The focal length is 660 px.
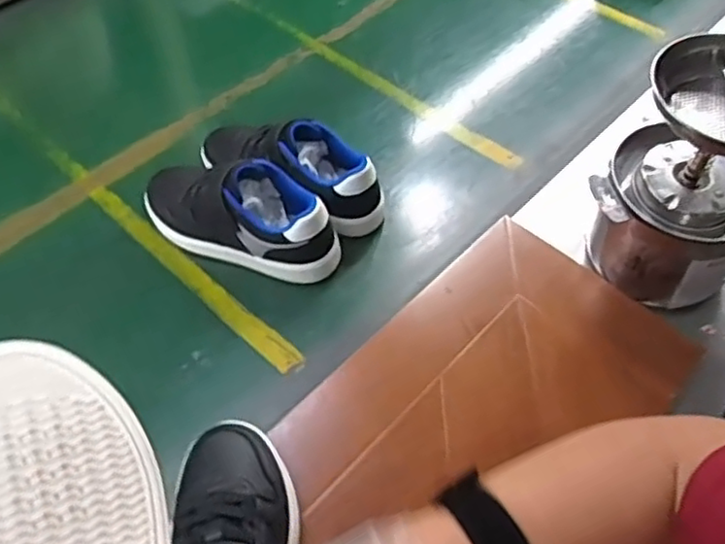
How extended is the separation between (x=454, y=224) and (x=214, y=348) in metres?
0.289

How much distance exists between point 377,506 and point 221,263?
308 mm

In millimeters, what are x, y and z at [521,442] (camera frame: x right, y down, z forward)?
(133, 142, 541)

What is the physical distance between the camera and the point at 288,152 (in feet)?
2.193

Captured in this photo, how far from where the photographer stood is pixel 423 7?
976 millimetres

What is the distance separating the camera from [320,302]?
0.688 meters

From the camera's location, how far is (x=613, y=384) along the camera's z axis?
55.6cm

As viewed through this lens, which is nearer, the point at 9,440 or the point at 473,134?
the point at 9,440

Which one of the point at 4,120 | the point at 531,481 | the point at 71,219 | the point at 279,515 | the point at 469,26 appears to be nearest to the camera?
the point at 531,481

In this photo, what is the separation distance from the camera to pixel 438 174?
2.504ft

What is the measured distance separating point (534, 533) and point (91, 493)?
0.646 feet

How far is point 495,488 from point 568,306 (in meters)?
0.341

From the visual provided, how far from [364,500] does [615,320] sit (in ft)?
0.896

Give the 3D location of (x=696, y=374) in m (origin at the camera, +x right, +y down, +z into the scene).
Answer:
(0.301, 0.092, 0.571)

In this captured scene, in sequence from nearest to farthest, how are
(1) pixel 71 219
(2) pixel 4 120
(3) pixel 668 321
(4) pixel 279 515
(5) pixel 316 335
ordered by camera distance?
(4) pixel 279 515 → (3) pixel 668 321 → (5) pixel 316 335 → (1) pixel 71 219 → (2) pixel 4 120

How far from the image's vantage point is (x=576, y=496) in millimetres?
284

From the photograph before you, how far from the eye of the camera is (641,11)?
3.419 feet

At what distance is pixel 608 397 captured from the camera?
0.552 m

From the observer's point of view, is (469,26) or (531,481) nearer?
(531,481)

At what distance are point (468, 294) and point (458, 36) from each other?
501mm

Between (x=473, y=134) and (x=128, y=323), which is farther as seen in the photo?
(x=473, y=134)

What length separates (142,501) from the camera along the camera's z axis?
12.48 inches

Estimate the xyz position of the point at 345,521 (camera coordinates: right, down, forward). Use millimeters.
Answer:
(-12, 189, 509)
